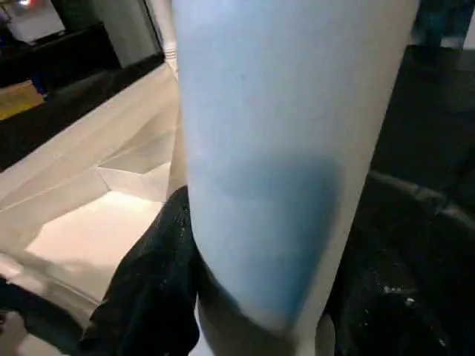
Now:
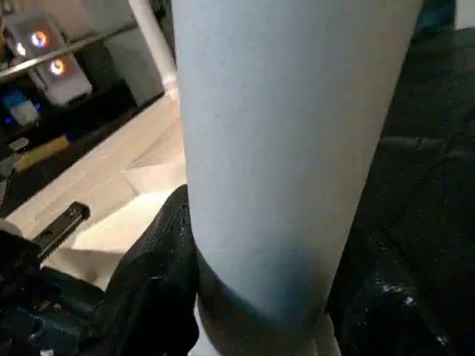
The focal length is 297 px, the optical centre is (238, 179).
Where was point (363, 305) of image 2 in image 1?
on the gripper
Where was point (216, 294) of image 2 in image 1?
on the gripper
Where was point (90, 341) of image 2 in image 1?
on the gripper
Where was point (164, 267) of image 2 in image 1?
on the gripper
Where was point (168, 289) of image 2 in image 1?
on the gripper
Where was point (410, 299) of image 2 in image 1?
on the gripper
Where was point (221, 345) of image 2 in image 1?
on the gripper
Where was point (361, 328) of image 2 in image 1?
on the gripper
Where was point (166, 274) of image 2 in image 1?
on the gripper
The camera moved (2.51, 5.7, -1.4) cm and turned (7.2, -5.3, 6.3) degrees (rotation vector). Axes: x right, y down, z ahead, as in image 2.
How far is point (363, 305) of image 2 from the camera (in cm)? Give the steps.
Match in image 1: it moves with the camera, so can't triangulate
Estimated depth ~ 6.5 cm
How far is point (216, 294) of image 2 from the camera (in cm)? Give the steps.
Match in image 1: it moves with the camera, so can't triangulate
Estimated depth ~ 7.3 cm
